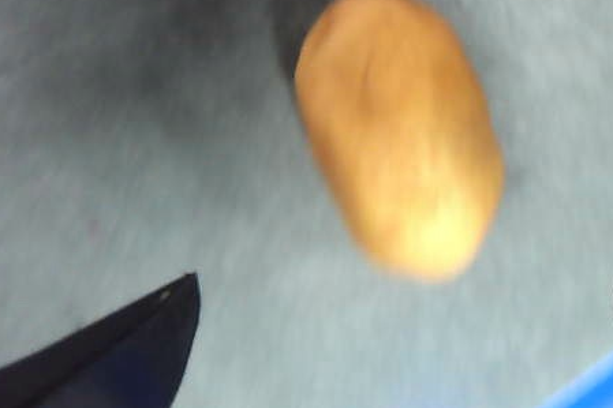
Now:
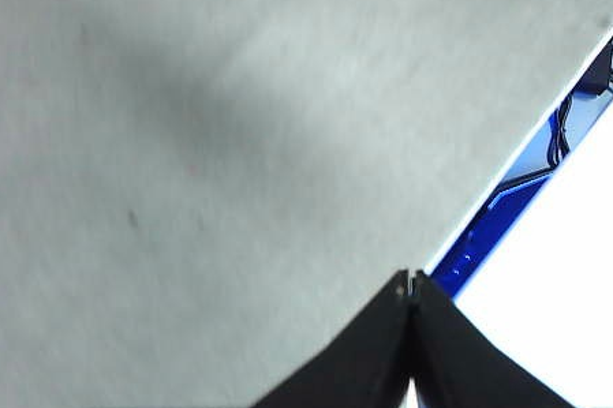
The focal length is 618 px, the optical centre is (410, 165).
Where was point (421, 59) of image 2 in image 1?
[528, 165]
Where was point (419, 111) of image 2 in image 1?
[495, 248]
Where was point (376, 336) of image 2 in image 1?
on the gripper
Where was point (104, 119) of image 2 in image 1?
out of view
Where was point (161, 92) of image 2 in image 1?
[88, 61]
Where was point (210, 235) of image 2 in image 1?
hidden
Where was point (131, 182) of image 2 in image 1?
out of view
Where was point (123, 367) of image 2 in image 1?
out of view
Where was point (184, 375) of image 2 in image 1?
out of view
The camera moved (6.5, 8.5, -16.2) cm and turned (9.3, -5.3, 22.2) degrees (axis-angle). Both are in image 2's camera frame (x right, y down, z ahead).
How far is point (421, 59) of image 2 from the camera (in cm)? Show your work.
Same point in image 1: (528, 165)
Lens distortion: small
Without the rotation = (528, 165) rotated by (-9.3, 5.3, -22.2) degrees = (599, 207)
Parallax in x = 599 - 421 = 178 px
Pixels from centre = 599 - 410 = 189 px
Depth = (focal length * move right - pixels from centre * move ahead) / parallax = (618 * 6.5 - 189 * (-16.2)) / 178 = (4017 - (-3061.8)) / 178 = 7078.8 / 178 = 39.8 cm
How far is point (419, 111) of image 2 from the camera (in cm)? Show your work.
Same point in image 1: (495, 248)
Lens distortion: small
Without the rotation = (495, 248) rotated by (-9.3, 5.3, -22.2) degrees = (603, 301)
Parallax in y = 301 - 111 = 190 px
Pixels from centre = 301 - 165 = 136 px
Depth = (focal length * move down - pixels from centre * move ahead) / parallax = (618 * 8.5 - 136 * (-16.2)) / 190 = (5253 - (-2203.2)) / 190 = 7456.2 / 190 = 39.2 cm
